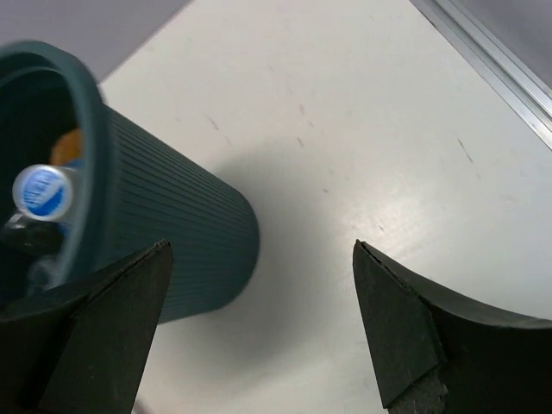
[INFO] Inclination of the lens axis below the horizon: 62°
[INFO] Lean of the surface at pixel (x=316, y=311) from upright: 90°
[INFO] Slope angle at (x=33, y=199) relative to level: 23°
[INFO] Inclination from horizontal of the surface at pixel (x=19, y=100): 80°
